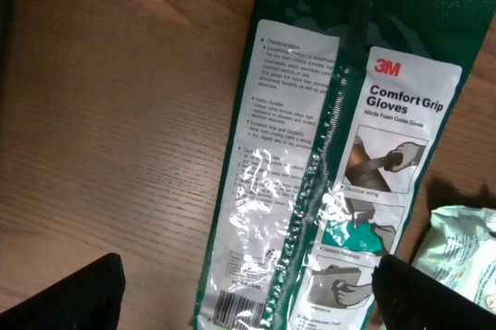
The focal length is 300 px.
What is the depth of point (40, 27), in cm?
19.2
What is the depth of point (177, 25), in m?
0.188
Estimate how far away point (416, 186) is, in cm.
19.9
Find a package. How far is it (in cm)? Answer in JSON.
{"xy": [357, 64], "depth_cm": 17.7}
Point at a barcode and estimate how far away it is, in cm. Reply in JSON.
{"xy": [239, 311], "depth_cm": 22.8}
